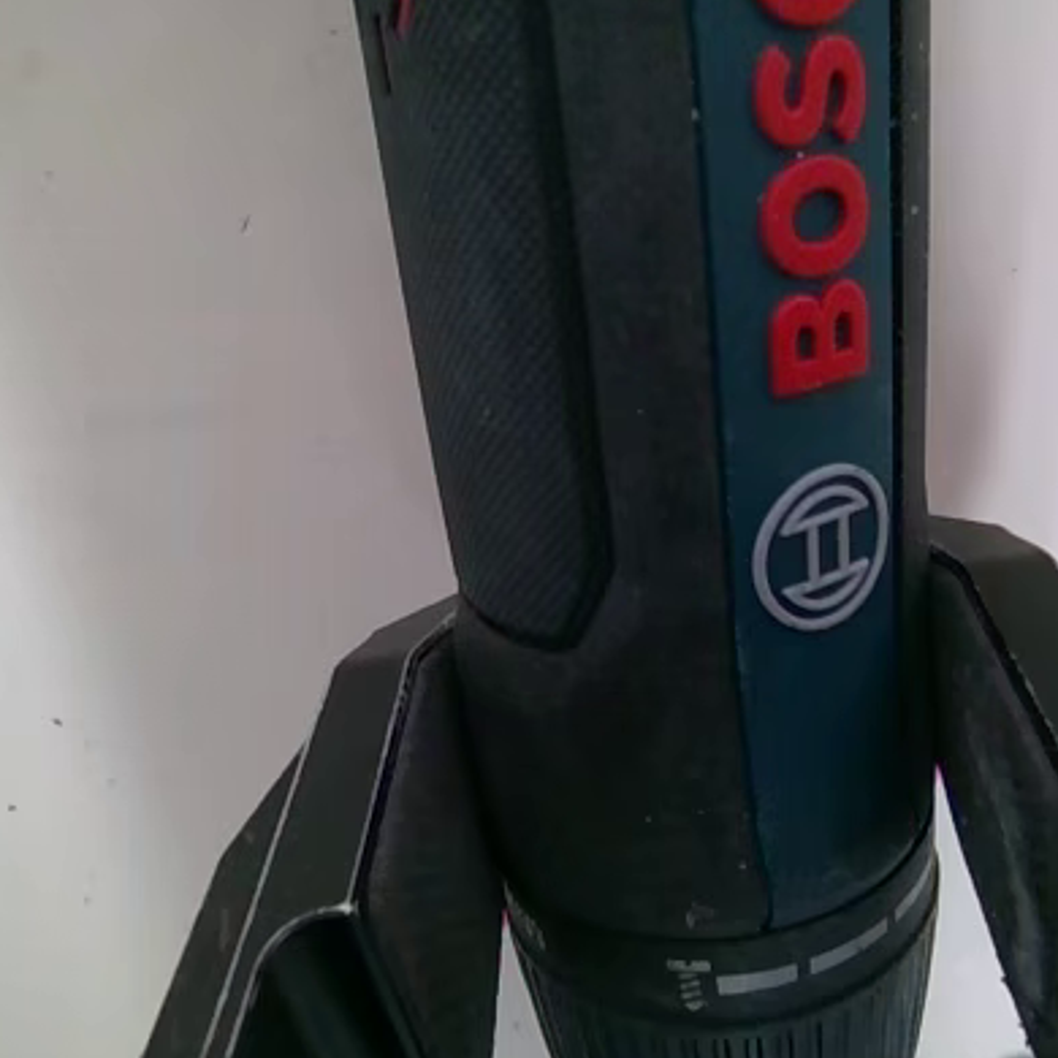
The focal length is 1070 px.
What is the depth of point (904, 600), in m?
0.08
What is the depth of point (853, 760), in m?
0.08
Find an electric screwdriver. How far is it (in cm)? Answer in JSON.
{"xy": [638, 71], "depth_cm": 5.8}
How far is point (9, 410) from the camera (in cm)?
10.3
